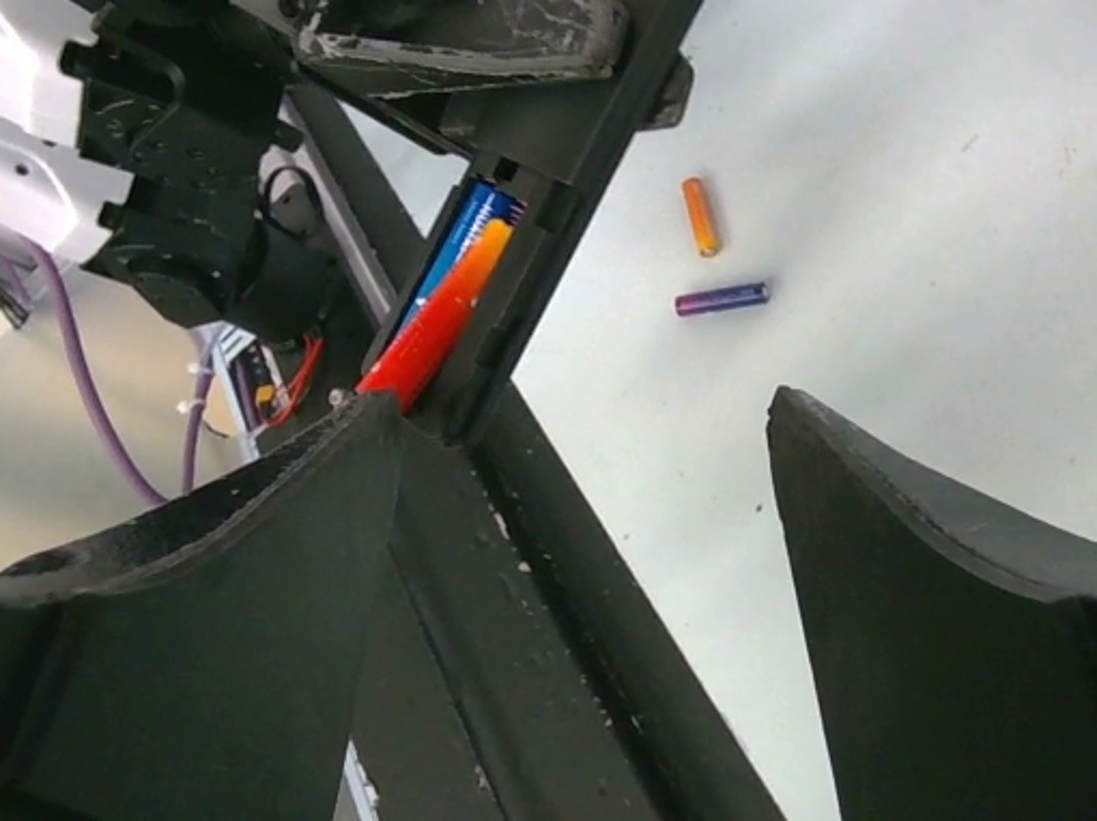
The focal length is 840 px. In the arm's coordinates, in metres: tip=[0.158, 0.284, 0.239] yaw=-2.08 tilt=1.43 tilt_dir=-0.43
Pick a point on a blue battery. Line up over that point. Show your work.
Blue battery: at (482, 203)
Where the gripper would land: (863, 609)
Error right in the image ≈ -0.017 m
Error up in the image ≈ 0.043 m
Image right, in the arm's axes = (cos(yaw), sin(yaw)) = (cos(-2.08), sin(-2.08)) = (-0.487, -0.873)
Image up, in the arm's axes = (-sin(yaw), cos(yaw)) = (0.873, -0.487)
Move = error right * image right + error up * image up = -0.017 * (-0.487, -0.873) + 0.043 * (0.873, -0.487) = (0.046, -0.006) m
New position = tip + move = (0.158, 0.284) + (0.046, -0.006) = (0.204, 0.278) m
Length of the move = sqrt(0.046^2 + (-0.006)^2) = 0.046 m
Lined up already (within 0.02 m)? 0.046 >= 0.02, so no
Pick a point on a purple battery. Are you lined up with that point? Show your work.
Purple battery: at (745, 295)
Where the gripper would land: (863, 609)
Error right in the image ≈ -0.029 m
Error up in the image ≈ 0.137 m
Image right, in the arm's axes = (cos(yaw), sin(yaw)) = (cos(-2.08), sin(-2.08)) = (-0.487, -0.873)
Image up, in the arm's axes = (-sin(yaw), cos(yaw)) = (0.873, -0.487)
Move = error right * image right + error up * image up = -0.029 * (-0.487, -0.873) + 0.137 * (0.873, -0.487) = (0.134, -0.041) m
New position = tip + move = (0.158, 0.284) + (0.134, -0.041) = (0.292, 0.243) m
Length of the move = sqrt(0.134^2 + (-0.041)^2) = 0.140 m
Lined up (within 0.02 m)? 0.140 >= 0.02, so no
